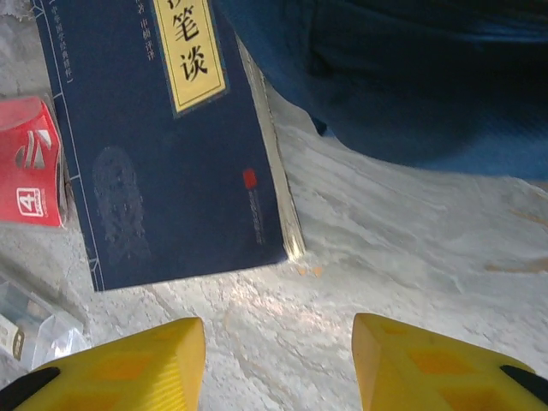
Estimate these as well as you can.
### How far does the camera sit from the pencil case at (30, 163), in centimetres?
20.9 cm

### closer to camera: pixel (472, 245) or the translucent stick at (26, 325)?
Pixel (472, 245)

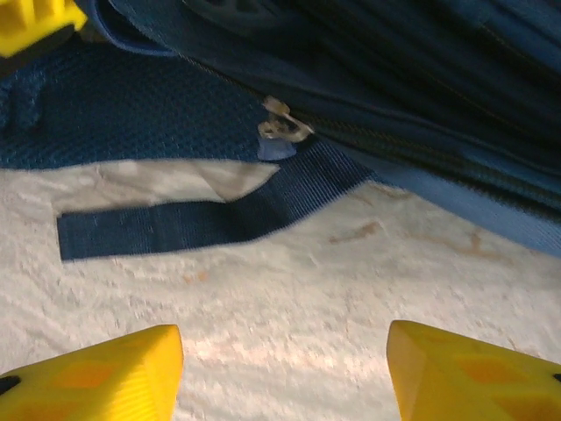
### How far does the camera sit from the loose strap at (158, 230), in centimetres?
17.1 cm

